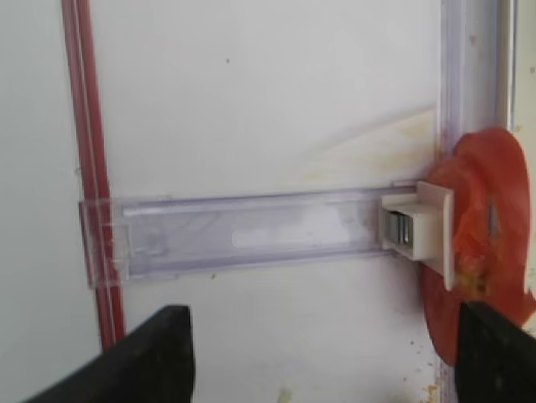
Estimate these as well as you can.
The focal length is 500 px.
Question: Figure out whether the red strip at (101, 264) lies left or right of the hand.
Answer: left

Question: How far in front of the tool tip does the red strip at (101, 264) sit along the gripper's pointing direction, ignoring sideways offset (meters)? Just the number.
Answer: 0.102

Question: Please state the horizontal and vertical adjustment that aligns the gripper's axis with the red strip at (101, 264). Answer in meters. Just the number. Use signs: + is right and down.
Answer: [-0.099, 0.030]

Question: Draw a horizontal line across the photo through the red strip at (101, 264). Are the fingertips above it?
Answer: no

